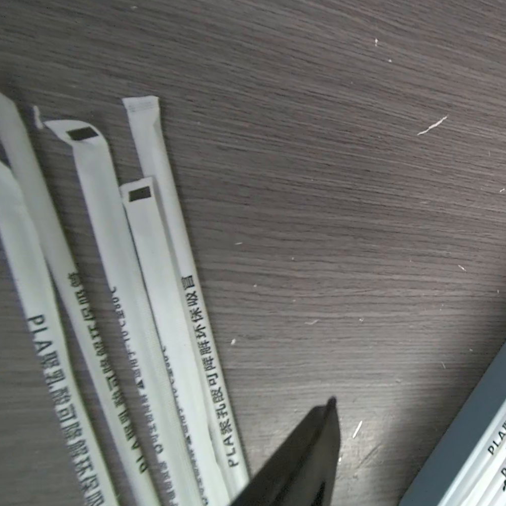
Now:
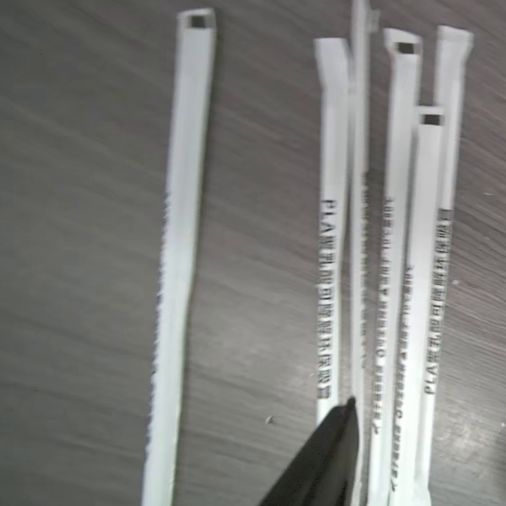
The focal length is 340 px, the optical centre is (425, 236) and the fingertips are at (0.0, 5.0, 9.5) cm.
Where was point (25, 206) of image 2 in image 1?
out of view
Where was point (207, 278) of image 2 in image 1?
out of view
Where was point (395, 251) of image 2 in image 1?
[139, 339]
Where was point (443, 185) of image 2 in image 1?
[176, 253]
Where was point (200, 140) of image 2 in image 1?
out of view
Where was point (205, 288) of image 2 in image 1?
out of view
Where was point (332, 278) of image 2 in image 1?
[68, 395]
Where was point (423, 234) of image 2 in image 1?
[168, 310]
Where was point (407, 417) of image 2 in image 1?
[214, 500]
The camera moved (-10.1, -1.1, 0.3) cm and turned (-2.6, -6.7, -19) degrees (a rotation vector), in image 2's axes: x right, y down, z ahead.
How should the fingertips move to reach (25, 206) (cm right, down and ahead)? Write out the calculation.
Same point in image 1: out of view, so can't triangulate
Depth: about 13.5 cm
Right of the camera = (x - centre x) * depth / focal length = (25 - 425) * 13.5 / 340 = -15.9 cm
Down from the camera = (y - centre y) * depth / focal length = (206 - 236) * 13.5 / 340 = -1.2 cm
Offset = (right, down, depth) - fingertips = (-15.9, -1.2, 13.5) - (0.0, 5.0, 9.5) = (-15.9, -6.2, 4.0) cm
Between the fingers? no
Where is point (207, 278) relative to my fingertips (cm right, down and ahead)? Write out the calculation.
Same point in image 1: out of view, so can't triangulate
Depth: about 15.1 cm
Right of the camera: about -9.7 cm
Down from the camera: about 1.7 cm
Offset = (right, down, depth) - fingertips = (-9.7, 1.7, 15.1) - (0.0, 5.0, 9.5) = (-9.7, -3.3, 5.6) cm
Between the fingers? no
